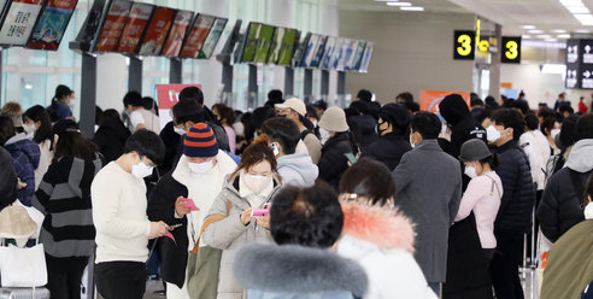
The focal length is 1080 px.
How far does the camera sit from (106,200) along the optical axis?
6.15m

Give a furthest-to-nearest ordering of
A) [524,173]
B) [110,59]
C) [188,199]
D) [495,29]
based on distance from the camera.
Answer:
[495,29] → [110,59] → [524,173] → [188,199]

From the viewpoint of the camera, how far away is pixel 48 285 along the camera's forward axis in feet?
22.7

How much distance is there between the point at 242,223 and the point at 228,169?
1115 mm

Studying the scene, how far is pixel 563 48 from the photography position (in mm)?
51714

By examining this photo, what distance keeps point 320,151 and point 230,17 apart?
1269 centimetres

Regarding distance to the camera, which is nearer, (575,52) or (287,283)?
(287,283)

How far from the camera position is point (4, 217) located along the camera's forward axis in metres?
6.67

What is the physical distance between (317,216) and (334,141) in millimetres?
5720

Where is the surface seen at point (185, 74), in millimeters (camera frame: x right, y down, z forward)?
(-2143, -1448, 20848)

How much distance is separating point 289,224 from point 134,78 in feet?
35.6

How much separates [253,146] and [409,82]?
23.6 m

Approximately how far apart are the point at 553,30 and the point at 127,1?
1159 inches

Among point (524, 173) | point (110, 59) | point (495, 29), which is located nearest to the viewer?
point (524, 173)

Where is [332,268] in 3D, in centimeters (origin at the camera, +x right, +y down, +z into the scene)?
(11, 35, 321)

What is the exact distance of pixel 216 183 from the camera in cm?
635

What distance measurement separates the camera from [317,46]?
22.6 m

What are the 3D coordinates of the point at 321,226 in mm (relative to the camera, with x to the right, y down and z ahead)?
(75, 233, 3310)

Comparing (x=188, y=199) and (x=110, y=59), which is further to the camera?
(x=110, y=59)

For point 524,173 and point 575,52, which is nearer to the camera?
point 524,173

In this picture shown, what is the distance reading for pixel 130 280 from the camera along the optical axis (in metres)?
6.32

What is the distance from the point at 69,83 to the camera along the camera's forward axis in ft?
56.2

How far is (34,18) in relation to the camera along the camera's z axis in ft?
34.2
